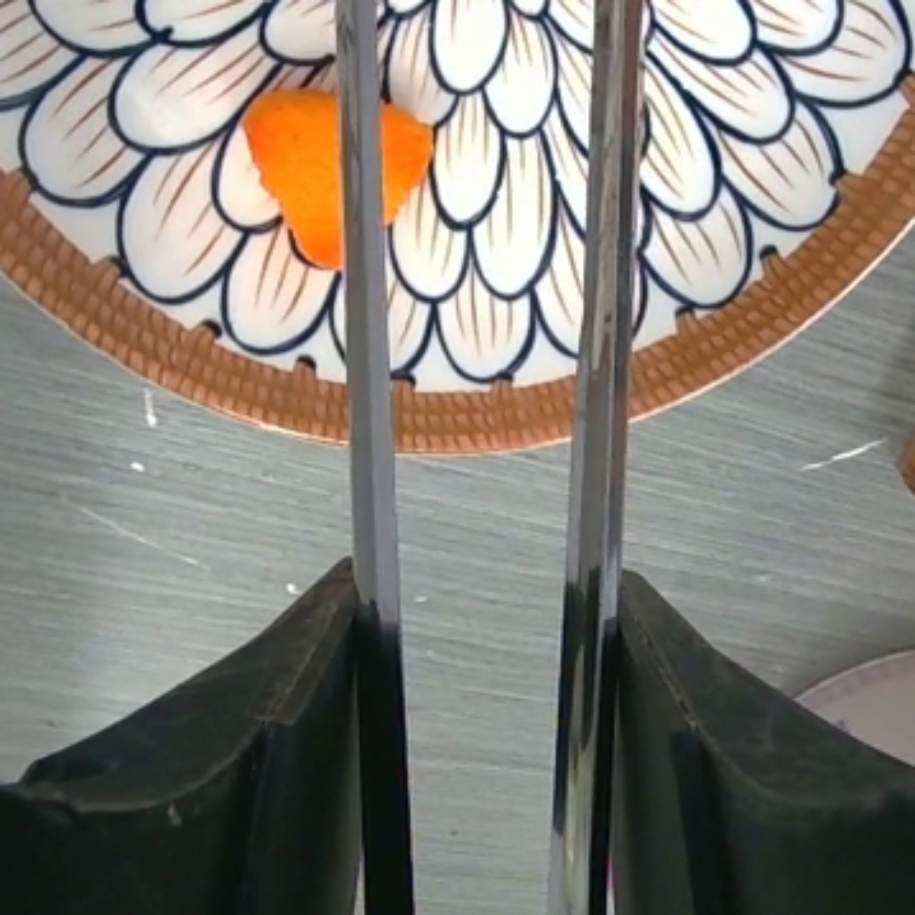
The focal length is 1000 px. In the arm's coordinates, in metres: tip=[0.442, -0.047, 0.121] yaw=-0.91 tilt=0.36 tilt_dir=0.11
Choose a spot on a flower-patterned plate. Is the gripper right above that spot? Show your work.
Flower-patterned plate: at (57, 24)
Where the gripper would land: (419, 348)
Gap right in the image ≈ -0.061 m
Gap up in the image ≈ 0.065 m
Image right, in the arm's axes = (cos(yaw), sin(yaw)) = (cos(-0.91), sin(-0.91)) = (0.614, -0.790)
Image up, in the arm's axes = (-sin(yaw), cos(yaw)) = (0.790, 0.614)
Move = gap right * image right + gap up * image up = -0.061 * (0.614, -0.790) + 0.065 * (0.790, 0.614) = (0.014, 0.088) m
Goal = tip + move = (0.442, -0.047) + (0.014, 0.088) = (0.456, 0.041) m
Length of the move = sqrt(0.014^2 + 0.088^2) = 0.089 m
Lined up (within 0.02 m)? 0.089 >= 0.02, so no
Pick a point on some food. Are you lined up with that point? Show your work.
Food: at (289, 126)
Where the gripper would land: (419, 348)
Gap right in the image ≈ -0.022 m
Gap up in the image ≈ 0.048 m
Image right, in the arm's axes = (cos(yaw), sin(yaw)) = (cos(-0.91), sin(-0.91)) = (0.614, -0.790)
Image up, in the arm's axes = (-sin(yaw), cos(yaw)) = (0.790, 0.614)
Move = gap right * image right + gap up * image up = -0.022 * (0.614, -0.790) + 0.048 * (0.790, 0.614) = (0.024, 0.047) m
Goal = tip + move = (0.442, -0.047) + (0.024, 0.047) = (0.466, 0.000) m
Length of the move = sqrt(0.024^2 + 0.047^2) = 0.053 m
Lined up (within 0.02 m)? 0.053 >= 0.02, so no
